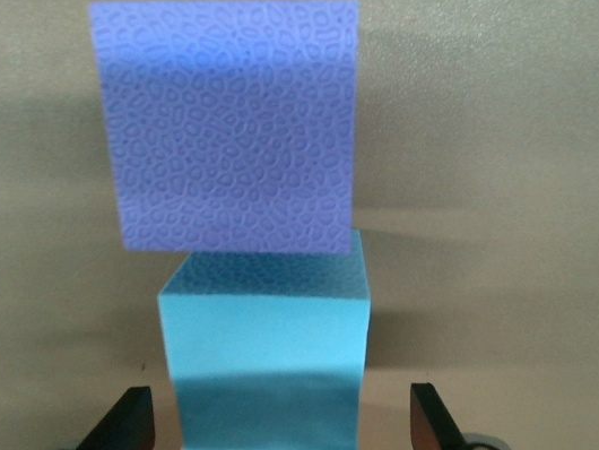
Input: Figure out the depth difference between the blue block at 266,357 and the closer purple block at 231,120
Reply in plain English.
Output: Something like 1.1 inches.
Input: Please tell me the depth of point 547,124 as seen from the camera. Reply in plain English.
Output: I'd say 6.1 inches.
Input: what is distance between the blue block at 266,357 and the purple block at 231,120
Reply in plain English.
Output: Looks like 2.7 inches.
Input: Which of these is closer to the viewer: point 126,35 or point 98,128? Reply in plain English.
Output: It's point 126,35.
Input: Please report the distance between the lens and point 560,109. Reply in plain English.
Output: Its depth is about 6.0 inches.
Input: Of point 580,152 and point 185,218, which has the smaller depth? Reply in plain English.
Output: Pretty sure it's point 185,218.
Input: How far does the camera sit from point 501,214? Reply in plain English.
Output: Looks like 6.5 inches.
Input: If you measured straight from point 547,124 to point 580,152 with a ruler, what would you get? Reply in plain English.
Output: 0.7 inches or so.
